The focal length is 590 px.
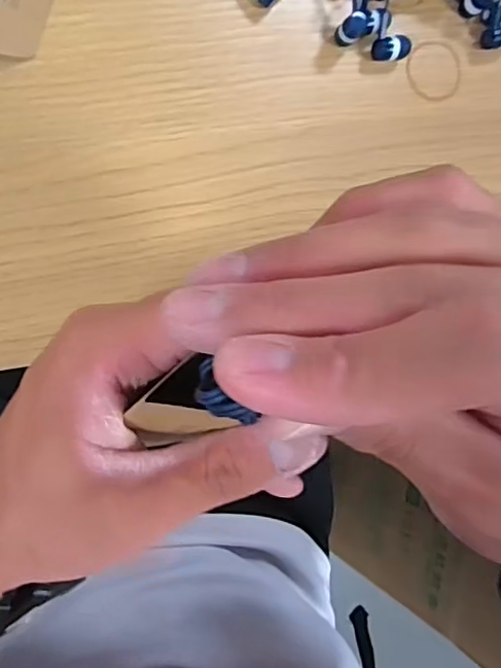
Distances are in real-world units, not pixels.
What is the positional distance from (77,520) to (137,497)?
0.020 m

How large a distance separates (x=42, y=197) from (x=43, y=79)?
0.190 ft

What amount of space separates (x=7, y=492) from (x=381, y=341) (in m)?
0.121

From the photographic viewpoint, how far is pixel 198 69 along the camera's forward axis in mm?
301

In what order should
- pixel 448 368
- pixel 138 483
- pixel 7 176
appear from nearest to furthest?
pixel 448 368
pixel 138 483
pixel 7 176

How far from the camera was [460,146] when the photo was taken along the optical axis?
0.356m

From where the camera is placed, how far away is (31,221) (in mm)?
275

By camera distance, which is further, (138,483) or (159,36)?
(159,36)

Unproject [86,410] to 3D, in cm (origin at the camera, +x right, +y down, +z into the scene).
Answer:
(-4.7, 2.1, 16.1)

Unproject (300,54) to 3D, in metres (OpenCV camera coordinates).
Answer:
(0.023, -0.148, 0.323)

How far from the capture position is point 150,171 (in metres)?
0.293

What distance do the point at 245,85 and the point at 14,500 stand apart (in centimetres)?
23.8

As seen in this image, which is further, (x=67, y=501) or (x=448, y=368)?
(x=67, y=501)

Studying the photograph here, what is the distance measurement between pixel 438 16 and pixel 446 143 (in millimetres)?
69

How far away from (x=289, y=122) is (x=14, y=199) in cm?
14.9

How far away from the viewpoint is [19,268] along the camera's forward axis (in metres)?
0.273

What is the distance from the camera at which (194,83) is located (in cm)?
30.0

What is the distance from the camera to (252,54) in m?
0.312

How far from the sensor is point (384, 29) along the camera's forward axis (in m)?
0.328

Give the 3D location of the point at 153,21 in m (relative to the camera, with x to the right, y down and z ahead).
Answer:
(-0.051, -0.158, 0.295)

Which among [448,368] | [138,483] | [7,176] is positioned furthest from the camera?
[7,176]

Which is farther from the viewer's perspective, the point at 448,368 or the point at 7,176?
the point at 7,176

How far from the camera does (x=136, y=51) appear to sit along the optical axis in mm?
292
